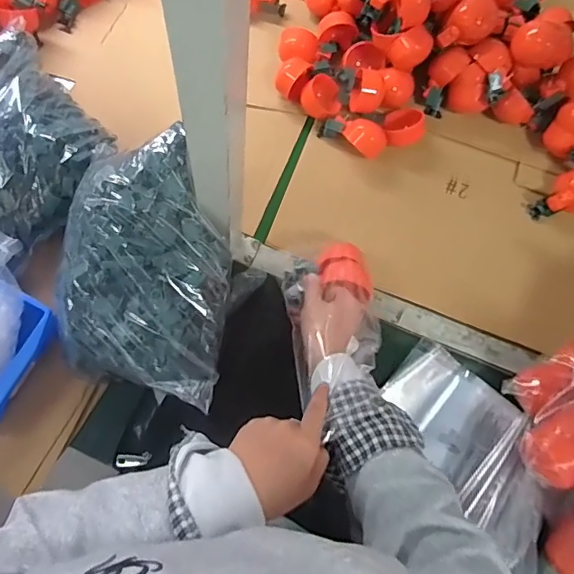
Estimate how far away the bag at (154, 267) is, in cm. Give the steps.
Edges: (174, 123), (135, 384)
True span ≈ 29.2 cm
Apparent span = √((174 - 135)² + (384 - 123)²) = 264 px
Focal length ≈ 500 px
Depth = focal length × true span / apparent span = 500 × 29.2 / 264 = 55.3 cm
